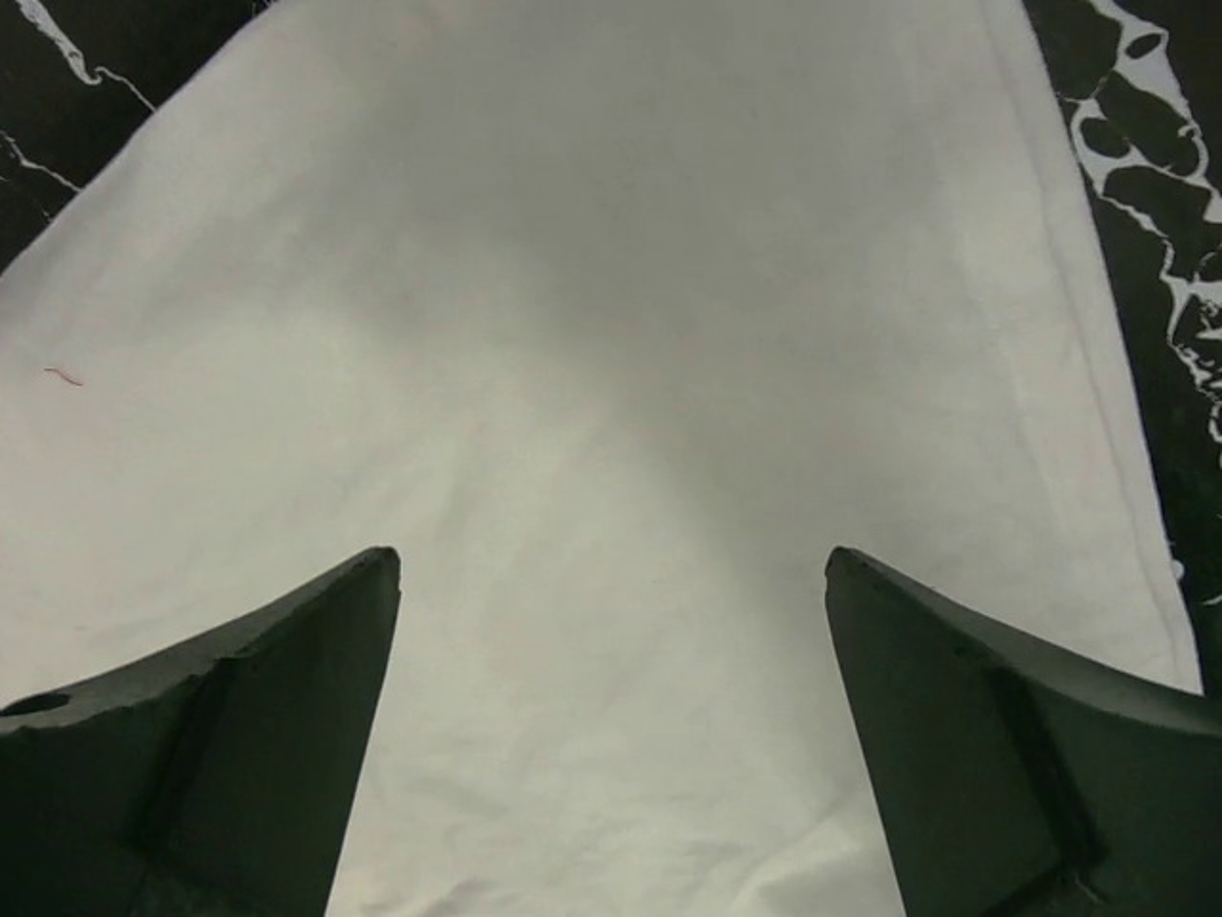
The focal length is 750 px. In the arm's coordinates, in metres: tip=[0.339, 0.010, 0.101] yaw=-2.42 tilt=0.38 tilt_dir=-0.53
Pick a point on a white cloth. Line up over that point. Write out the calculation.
White cloth: pixel (621, 306)
Spot straight below the gripper: (650, 386)
Error right in the image ≈ -0.009 m
Error up in the image ≈ 0.025 m
Image right, in the arm's axes = (cos(yaw), sin(yaw)) = (cos(-2.42), sin(-2.42)) = (-0.751, -0.661)
Image up, in the arm's axes = (-sin(yaw), cos(yaw)) = (0.661, -0.751)
Move = error right × image right + error up × image up = -0.009 × (-0.751, -0.661) + 0.025 × (0.661, -0.751) = (0.023, -0.013) m
Target = tip + move = (0.339, 0.010) + (0.023, -0.013) = (0.362, -0.003) m
Distance to move = √(0.023² + (-0.013)²) = 0.026 m
Already lined up (within 0.02 m)? 0.026 ≥ 0.02, so no
